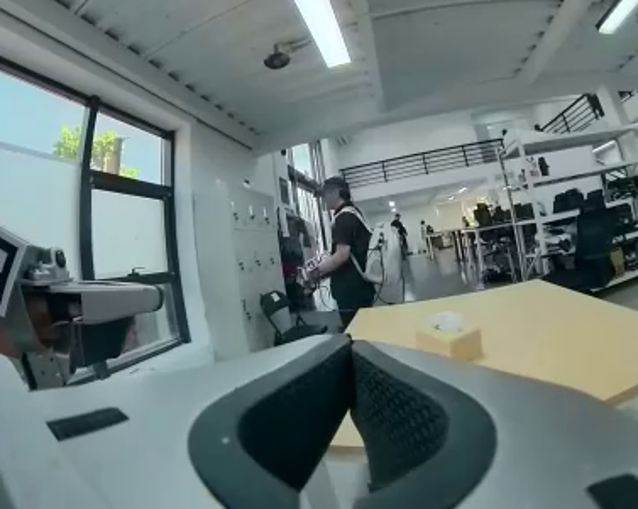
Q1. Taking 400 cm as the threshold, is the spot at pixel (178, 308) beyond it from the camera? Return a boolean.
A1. false

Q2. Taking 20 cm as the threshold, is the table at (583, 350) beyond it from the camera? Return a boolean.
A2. true

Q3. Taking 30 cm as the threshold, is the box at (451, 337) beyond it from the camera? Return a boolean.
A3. true

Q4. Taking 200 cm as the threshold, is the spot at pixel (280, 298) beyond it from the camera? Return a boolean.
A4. true

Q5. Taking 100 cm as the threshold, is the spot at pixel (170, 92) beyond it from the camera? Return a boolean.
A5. true

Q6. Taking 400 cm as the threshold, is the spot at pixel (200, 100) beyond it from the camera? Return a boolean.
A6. false

